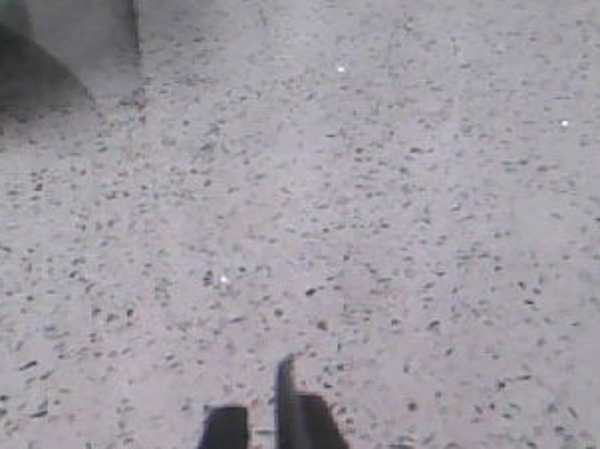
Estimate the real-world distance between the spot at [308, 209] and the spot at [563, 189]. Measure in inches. 2.5 inches
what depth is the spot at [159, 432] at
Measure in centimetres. 18.3 centimetres
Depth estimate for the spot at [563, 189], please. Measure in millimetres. 250 millimetres
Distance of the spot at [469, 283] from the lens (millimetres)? 219 millimetres
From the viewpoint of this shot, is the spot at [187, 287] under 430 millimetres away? Yes
